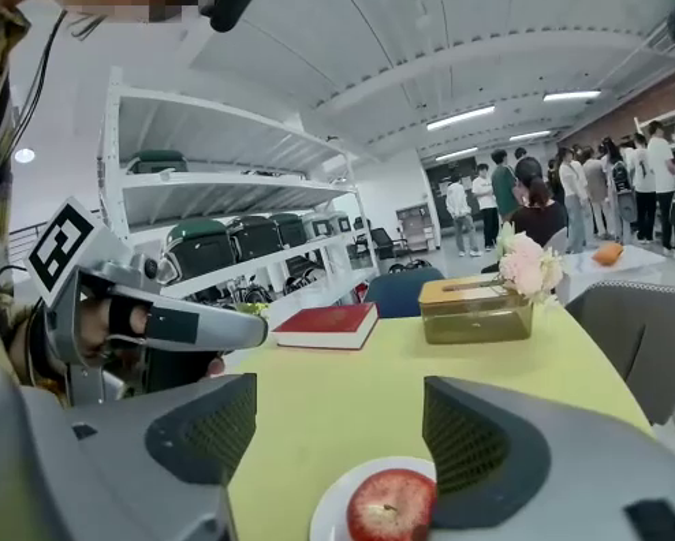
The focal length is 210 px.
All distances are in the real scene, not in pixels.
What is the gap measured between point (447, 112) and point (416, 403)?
187.53 inches

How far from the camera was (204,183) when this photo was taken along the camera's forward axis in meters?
0.746

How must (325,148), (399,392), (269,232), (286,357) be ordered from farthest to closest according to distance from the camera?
(325,148), (269,232), (286,357), (399,392)

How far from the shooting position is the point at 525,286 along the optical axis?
0.821 feet

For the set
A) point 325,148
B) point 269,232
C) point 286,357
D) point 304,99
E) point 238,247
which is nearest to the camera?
point 286,357

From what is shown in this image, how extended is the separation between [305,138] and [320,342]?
1548mm

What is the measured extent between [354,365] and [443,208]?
5.995 metres

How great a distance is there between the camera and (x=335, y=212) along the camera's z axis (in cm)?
194.4

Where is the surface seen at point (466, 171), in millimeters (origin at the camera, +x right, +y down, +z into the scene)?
(3454, -2676, 4762)

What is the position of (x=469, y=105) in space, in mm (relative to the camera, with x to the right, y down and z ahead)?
(2443, -3073, 2882)

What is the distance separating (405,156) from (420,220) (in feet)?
5.569

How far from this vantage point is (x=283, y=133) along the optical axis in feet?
4.193

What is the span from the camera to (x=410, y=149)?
185.47 inches

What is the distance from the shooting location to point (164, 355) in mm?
131

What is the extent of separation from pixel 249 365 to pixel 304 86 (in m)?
2.895

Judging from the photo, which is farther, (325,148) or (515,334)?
(325,148)

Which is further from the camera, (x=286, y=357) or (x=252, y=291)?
(x=252, y=291)

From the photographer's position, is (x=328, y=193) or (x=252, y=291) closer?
(x=328, y=193)

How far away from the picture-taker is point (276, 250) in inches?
45.00

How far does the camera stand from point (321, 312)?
630 millimetres

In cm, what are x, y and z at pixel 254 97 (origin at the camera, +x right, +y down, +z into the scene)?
(-81.7, -174.3, 164.9)

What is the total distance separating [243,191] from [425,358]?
3.941 feet

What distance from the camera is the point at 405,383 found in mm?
311
